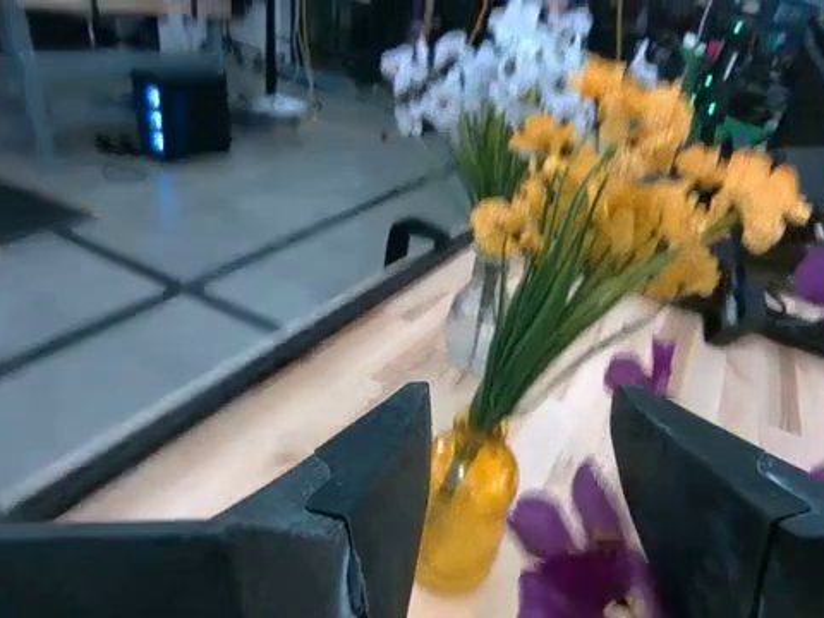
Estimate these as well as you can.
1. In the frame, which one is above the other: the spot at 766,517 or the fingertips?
the fingertips
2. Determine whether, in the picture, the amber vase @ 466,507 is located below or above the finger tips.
below
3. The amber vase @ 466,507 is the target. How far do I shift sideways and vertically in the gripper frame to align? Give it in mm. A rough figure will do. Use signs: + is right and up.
-14, -170
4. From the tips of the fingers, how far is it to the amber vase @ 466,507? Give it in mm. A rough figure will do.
248
